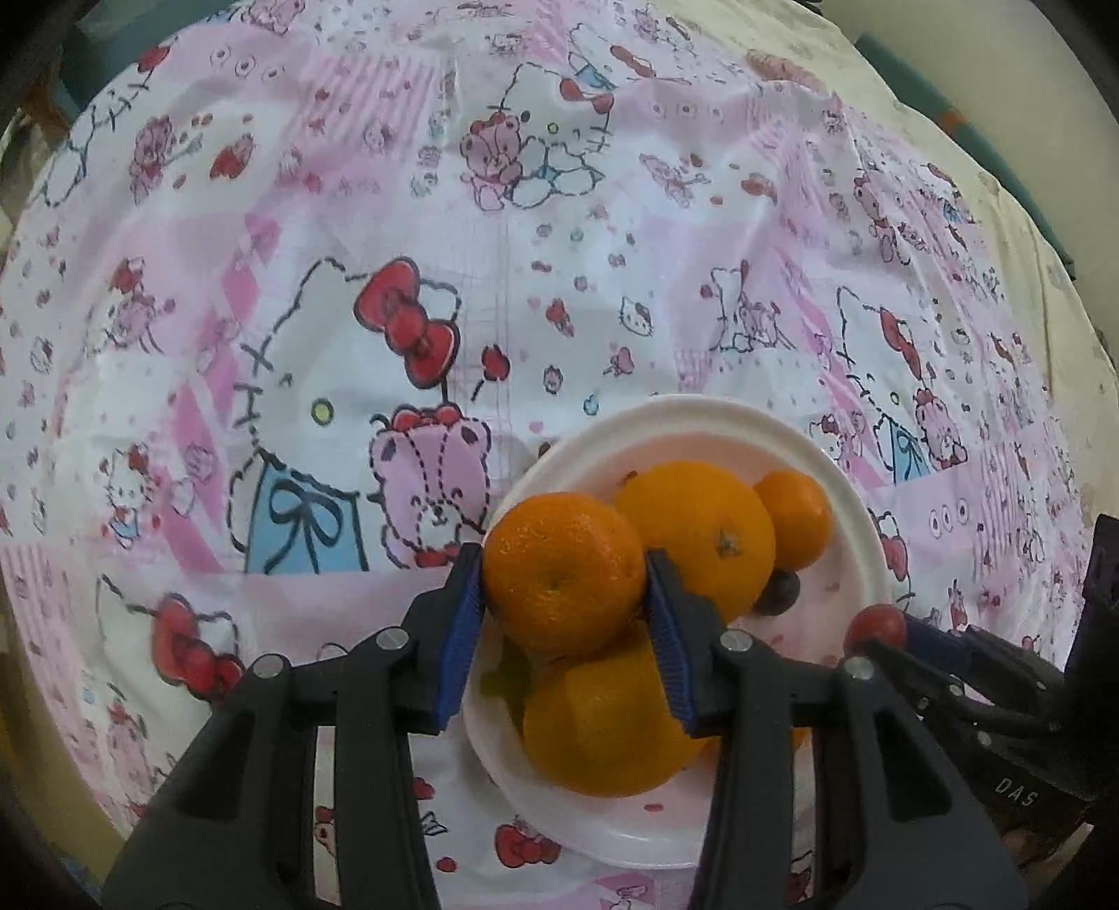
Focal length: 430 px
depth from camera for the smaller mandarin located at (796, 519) The z-distance from the camera to the smaller mandarin located at (796, 519) is 0.150 meters.
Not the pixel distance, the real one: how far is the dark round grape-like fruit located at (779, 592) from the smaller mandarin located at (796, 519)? The straight-line distance between the dark round grape-like fruit located at (779, 592) and the smaller mandarin located at (796, 519) is 0.039 meters.
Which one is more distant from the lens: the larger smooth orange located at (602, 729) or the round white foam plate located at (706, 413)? Of the larger smooth orange located at (602, 729) and the round white foam plate located at (706, 413), the one farther from the camera is the round white foam plate.
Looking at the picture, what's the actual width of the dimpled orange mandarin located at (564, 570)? In reality, the dimpled orange mandarin located at (564, 570) is 0.041 meters wide.
